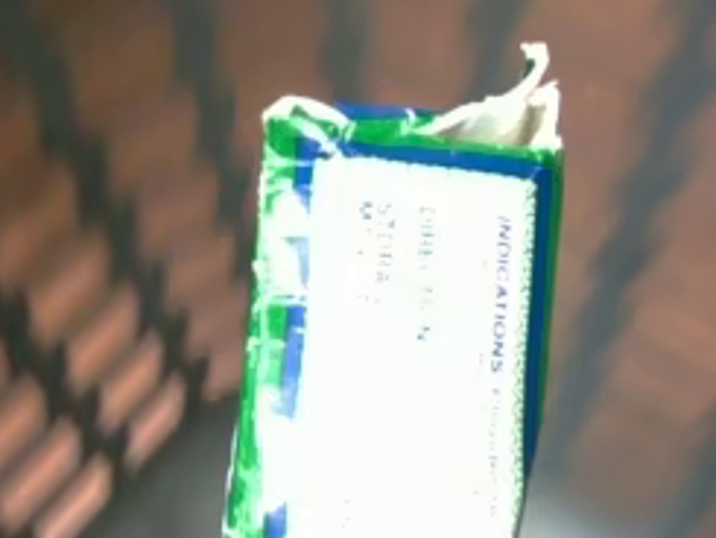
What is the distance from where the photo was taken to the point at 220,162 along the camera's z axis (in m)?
0.23

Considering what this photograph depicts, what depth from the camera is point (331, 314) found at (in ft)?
0.24

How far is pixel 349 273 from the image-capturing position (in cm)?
7.4

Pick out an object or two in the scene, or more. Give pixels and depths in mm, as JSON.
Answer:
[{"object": "green-and-white packet", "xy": [401, 448], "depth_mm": 76}]

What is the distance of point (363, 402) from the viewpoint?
2.96 inches

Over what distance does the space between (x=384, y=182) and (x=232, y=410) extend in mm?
231

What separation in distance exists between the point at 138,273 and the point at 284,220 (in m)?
0.17

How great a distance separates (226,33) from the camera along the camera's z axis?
0.668 feet

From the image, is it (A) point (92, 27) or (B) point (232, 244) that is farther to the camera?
(B) point (232, 244)

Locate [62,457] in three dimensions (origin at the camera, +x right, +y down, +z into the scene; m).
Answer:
(-0.077, 0.049, 0.248)

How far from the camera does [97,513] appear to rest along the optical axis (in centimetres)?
27.2

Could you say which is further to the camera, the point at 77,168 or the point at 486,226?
the point at 77,168

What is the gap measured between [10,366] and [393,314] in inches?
6.44

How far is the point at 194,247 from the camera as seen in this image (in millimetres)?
244

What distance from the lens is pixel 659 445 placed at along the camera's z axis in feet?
0.73

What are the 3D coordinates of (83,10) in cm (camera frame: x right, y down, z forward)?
(-5.2, -4.9, 18.0)

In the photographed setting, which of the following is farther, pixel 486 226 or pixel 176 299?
pixel 176 299

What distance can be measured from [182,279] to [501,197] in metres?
0.18
